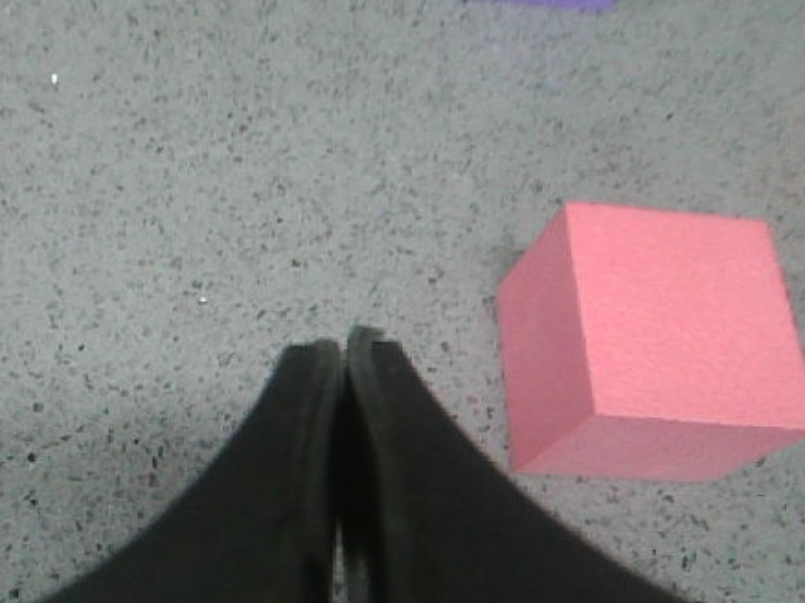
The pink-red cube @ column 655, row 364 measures 8 cm across.
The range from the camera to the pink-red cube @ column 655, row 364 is 22 cm.
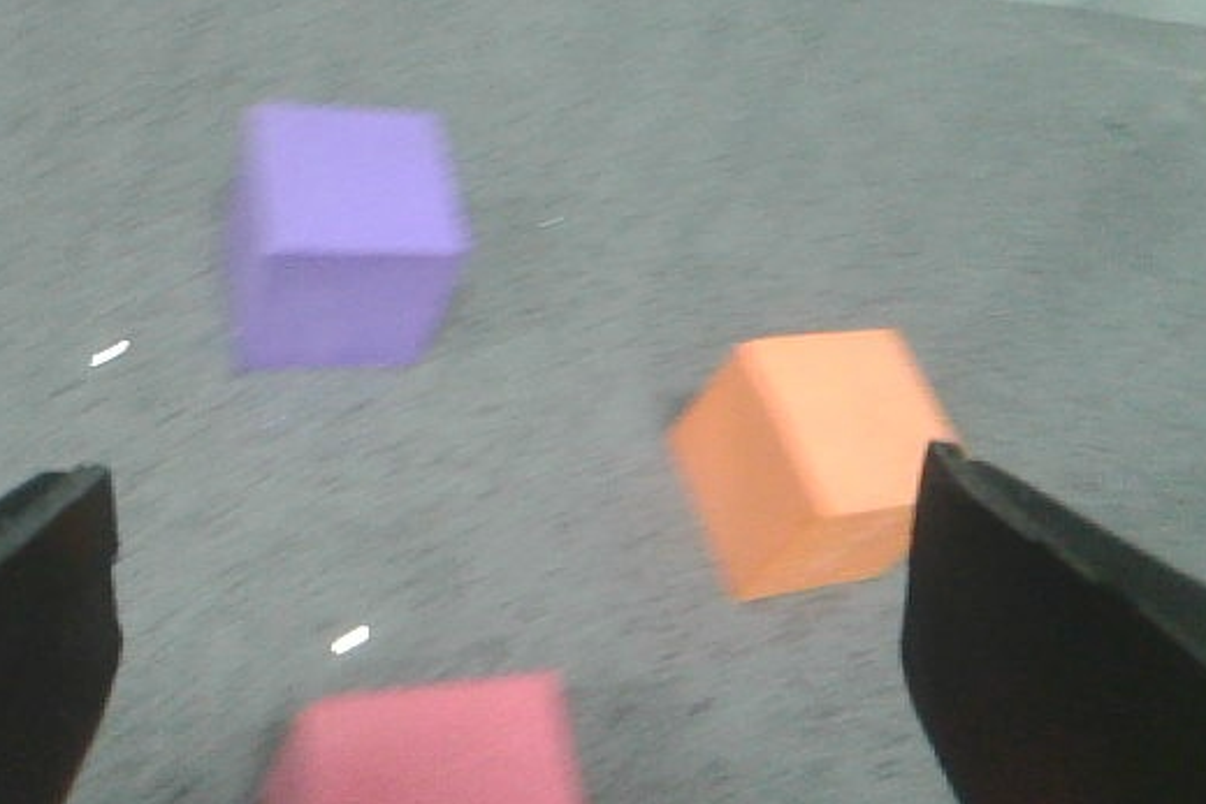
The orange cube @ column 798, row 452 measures 8 cm across.
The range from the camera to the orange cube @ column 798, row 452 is 33 cm.
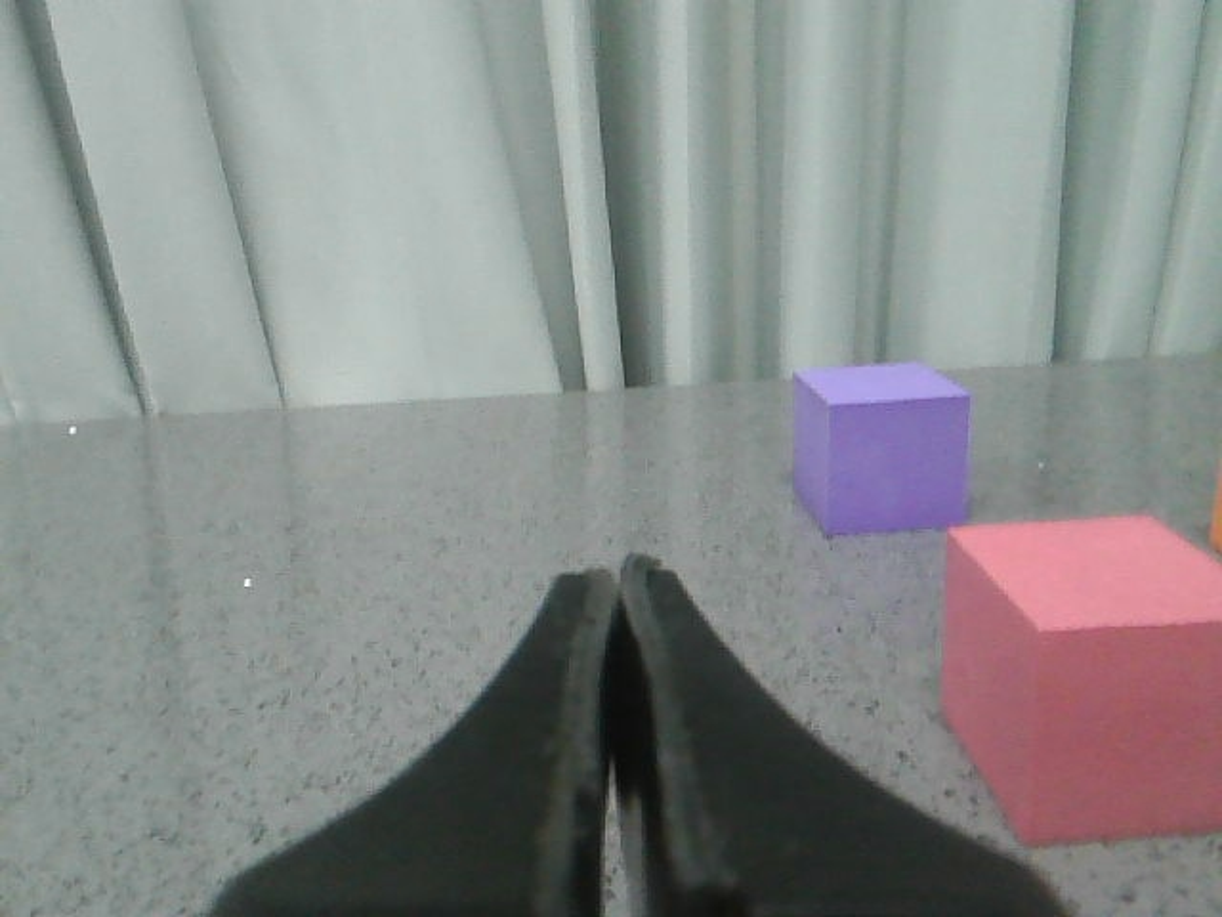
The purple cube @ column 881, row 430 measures 8 cm across.
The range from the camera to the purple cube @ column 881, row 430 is 40 cm.
